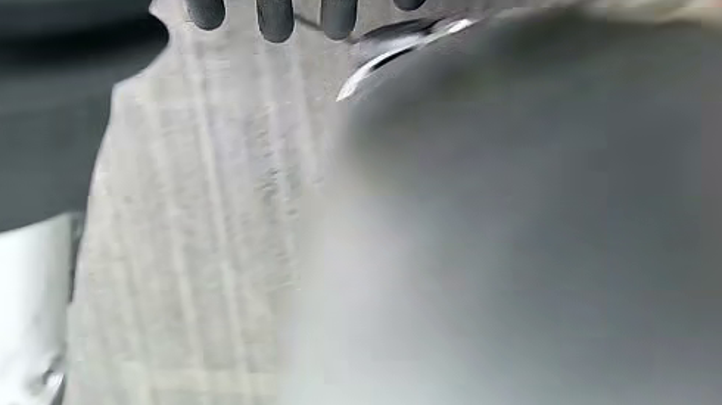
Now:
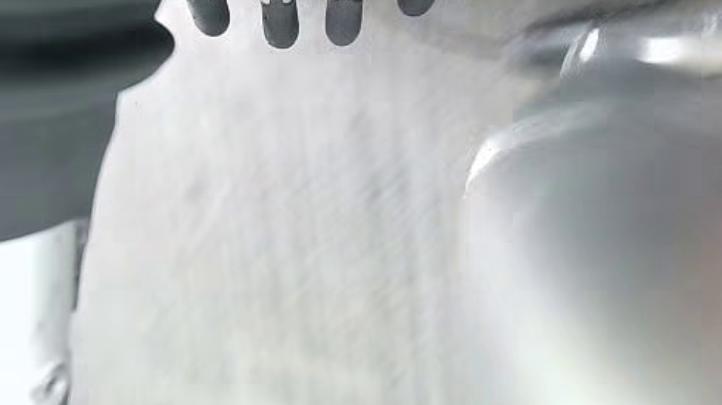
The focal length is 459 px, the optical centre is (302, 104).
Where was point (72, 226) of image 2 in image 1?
on the gripper
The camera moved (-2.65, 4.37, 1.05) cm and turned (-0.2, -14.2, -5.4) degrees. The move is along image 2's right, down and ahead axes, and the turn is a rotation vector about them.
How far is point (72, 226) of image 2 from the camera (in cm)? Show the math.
Same point in image 1: it moves with the camera, so can't triangulate
Depth ≈ 6.8 cm
